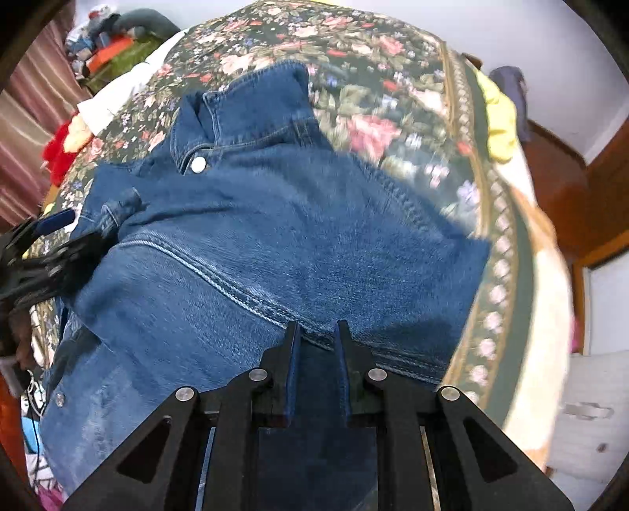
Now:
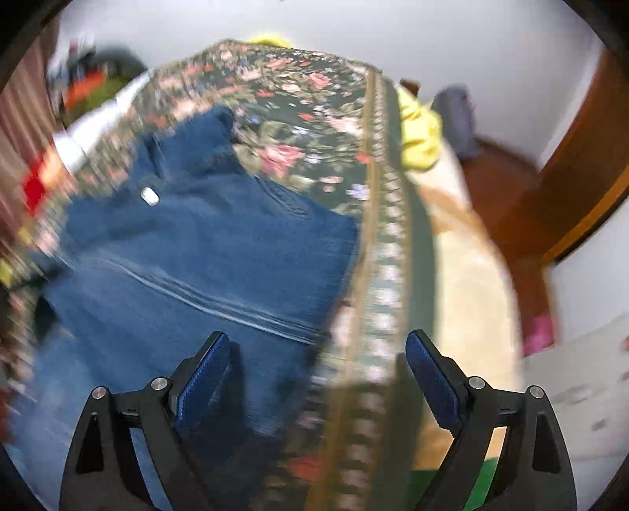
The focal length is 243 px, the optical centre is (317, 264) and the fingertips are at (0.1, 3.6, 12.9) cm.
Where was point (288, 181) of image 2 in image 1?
[385, 163]
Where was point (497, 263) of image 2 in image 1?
[567, 282]
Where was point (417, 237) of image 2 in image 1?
[521, 256]
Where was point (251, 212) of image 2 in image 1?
[349, 201]
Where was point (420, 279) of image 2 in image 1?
[520, 303]
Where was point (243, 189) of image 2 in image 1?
[336, 170]
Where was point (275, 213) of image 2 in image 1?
[386, 212]
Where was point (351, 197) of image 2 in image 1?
[462, 198]
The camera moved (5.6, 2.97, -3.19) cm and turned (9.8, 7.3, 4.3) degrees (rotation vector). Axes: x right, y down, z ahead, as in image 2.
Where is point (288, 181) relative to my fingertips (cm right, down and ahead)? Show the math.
Match in image 1: (385, 163)
Lens distortion: too large to triangulate
Depth ≈ 23.4 cm
Right of the camera ≈ -2.9 cm
Down from the camera ≈ -8.4 cm
From the fingertips = (right, down, depth) - fingertips = (-2.9, -8.4, 23.4) - (0.1, 3.6, 12.9) = (-3.0, -12.0, 10.5) cm
If I closed now, would that point be between the fingertips? no
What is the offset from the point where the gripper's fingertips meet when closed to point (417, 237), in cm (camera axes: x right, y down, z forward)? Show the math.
Match in image 1: (521, 256)
Lens distortion: too large to triangulate
Depth ≈ 18.9 cm
Right of the camera ≈ 8.4 cm
Down from the camera ≈ -2.2 cm
From the fingertips = (right, down, depth) - fingertips = (8.4, -2.2, 18.9) - (0.1, 3.6, 12.9) = (8.3, -5.8, 6.0) cm
If I closed now, would that point be between the fingertips? no
